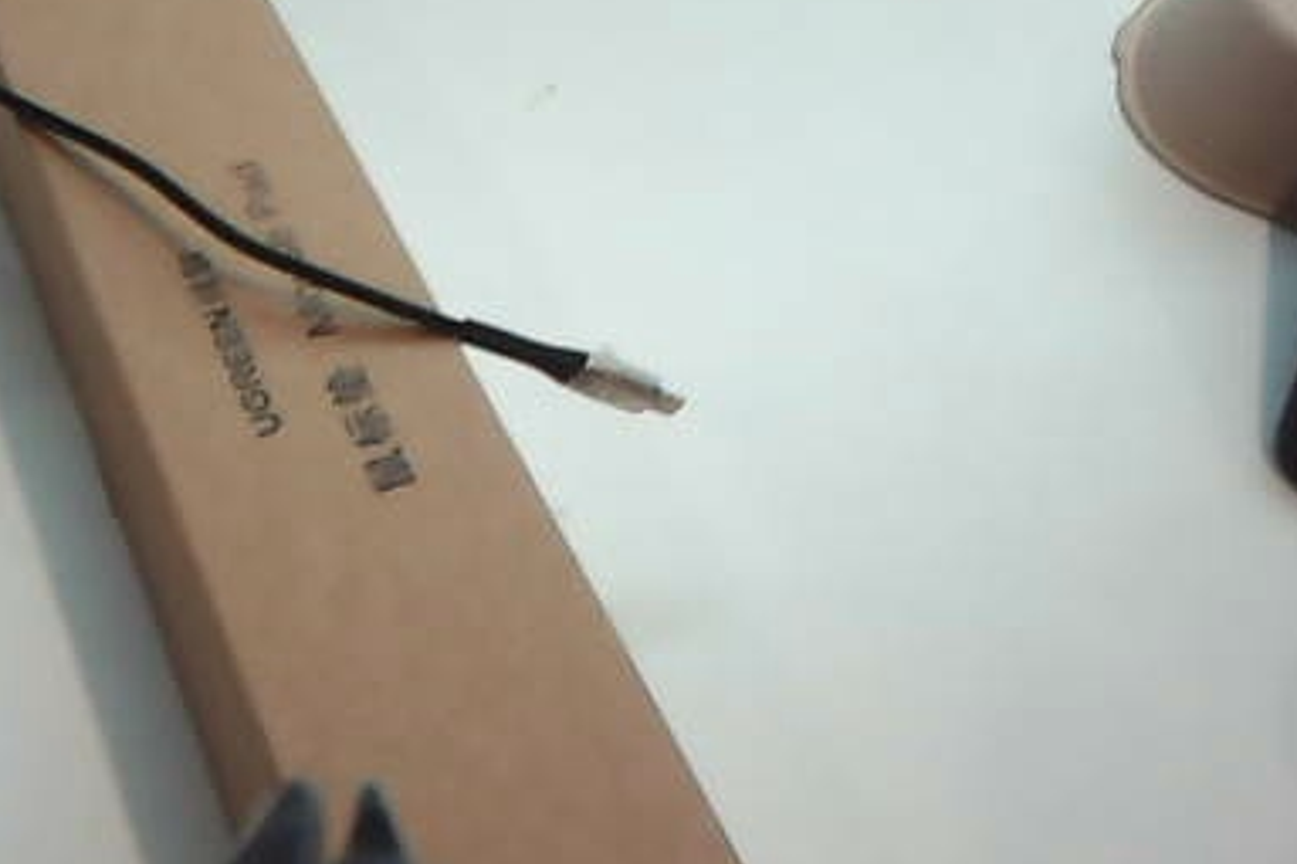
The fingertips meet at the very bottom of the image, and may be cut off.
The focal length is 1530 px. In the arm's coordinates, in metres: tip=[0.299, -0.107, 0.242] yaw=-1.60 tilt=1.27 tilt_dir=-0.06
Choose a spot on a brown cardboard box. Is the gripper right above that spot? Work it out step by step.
Brown cardboard box: pixel (357, 492)
Spot straight below the gripper: below the picture
Error right in the picture ≈ 0.002 m
Error up in the picture ≈ 0.121 m
Picture right, in the arm's axes = (cos(yaw), sin(yaw)) = (cos(-1.60), sin(-1.60)) = (-0.029, -1.000)
Picture up, in the arm's axes = (-sin(yaw), cos(yaw)) = (1.000, -0.029)
Move = error right · picture right + error up · picture up = 0.002 · (-0.029, -1.000) + 0.121 · (1.000, -0.029) = (0.121, -0.006) m
Goal = tip + move = (0.299, -0.107) + (0.121, -0.006) = (0.420, -0.113) m
Length of the move = √(0.121² + (-0.006)²) = 0.121 m
Lined up (within 0.02 m)? 0.121 ≥ 0.02, so no
